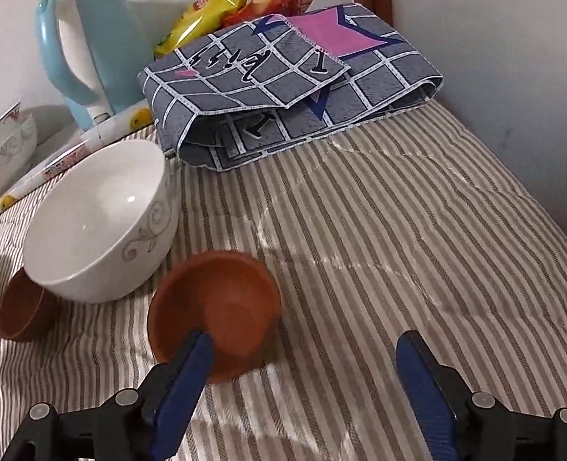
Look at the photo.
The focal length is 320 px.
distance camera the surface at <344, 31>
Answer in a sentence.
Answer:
The distance from the camera to the surface at <344, 31> comes out to 28.2 centimeters.
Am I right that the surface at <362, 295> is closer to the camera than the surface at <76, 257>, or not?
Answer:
Yes
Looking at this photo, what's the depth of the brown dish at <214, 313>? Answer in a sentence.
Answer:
The brown dish at <214, 313> has a depth from the camera of 16.8 centimeters.
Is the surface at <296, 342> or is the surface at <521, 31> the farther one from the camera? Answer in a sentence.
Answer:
Looking at the surface at <296, 342> and the surface at <521, 31>, the one further back is the surface at <521, 31>.
